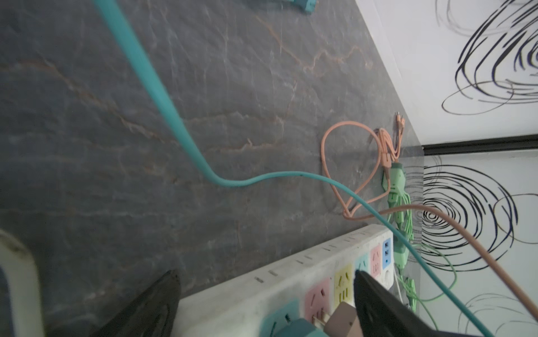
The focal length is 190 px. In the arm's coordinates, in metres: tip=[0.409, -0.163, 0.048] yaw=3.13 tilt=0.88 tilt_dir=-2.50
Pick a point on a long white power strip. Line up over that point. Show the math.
Long white power strip: at (305, 283)
Going straight down, the gripper lands at: (224, 252)
Gap right in the picture ≈ 0.038 m
Gap up in the picture ≈ -0.020 m
Picture right, in the arm's axes = (cos(yaw), sin(yaw)) = (cos(3.13), sin(3.13)) = (-1.000, 0.012)
Picture up, in the arm's axes = (-sin(yaw), cos(yaw)) = (-0.012, -1.000)
Move = gap right · picture right + gap up · picture up = 0.038 · (-1.000, 0.012) + (-0.020) · (-0.012, -1.000) = (-0.038, 0.020) m
Target = tip + move = (0.409, -0.163) + (-0.038, 0.020) = (0.371, -0.143) m
Length of the move = √((-0.038)² + 0.020²) = 0.043 m
Lined up to begin with (within 0.02 m)? 0.043 ≥ 0.02, so no
